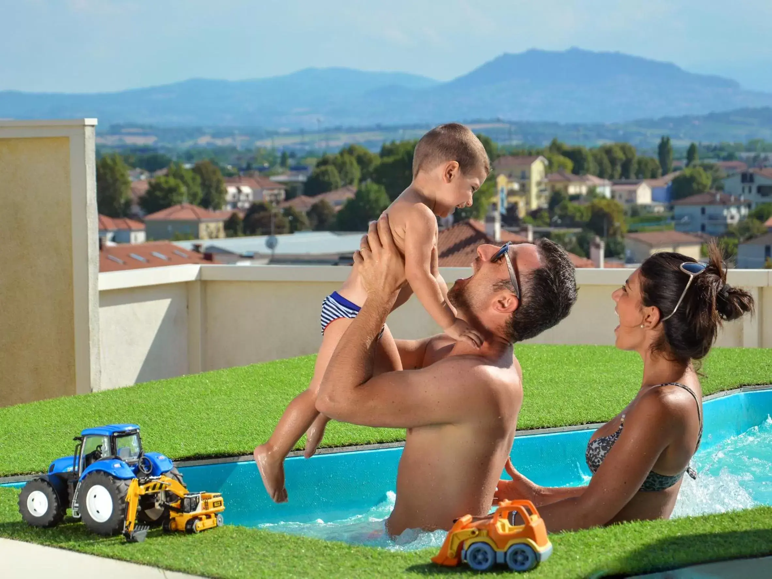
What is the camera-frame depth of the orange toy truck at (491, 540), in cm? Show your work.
Edges: (439, 550), (552, 550)
Real size across the line of sight ~ 30.7 cm
Size in the image = 552 - 439 = 113 px
Focal length ~ 940 px
Depth = focal length * real size / size in the image = 940 * 30.7 / 113 = 255.4 cm
